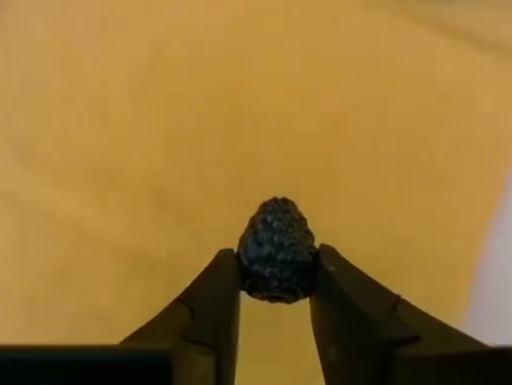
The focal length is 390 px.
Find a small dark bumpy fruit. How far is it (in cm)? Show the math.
Position in the image: (276, 246)
Endpoints: (237, 250), (316, 250)
Apparent size = 316 - 237 = 79 px
True size ≈ 1.9 cm
Distance from the camera = focal length · true size / apparent size = 390 · 1.9 / 79 = 9.4 cm
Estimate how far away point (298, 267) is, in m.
0.094
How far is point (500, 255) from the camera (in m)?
0.144
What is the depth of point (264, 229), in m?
0.092
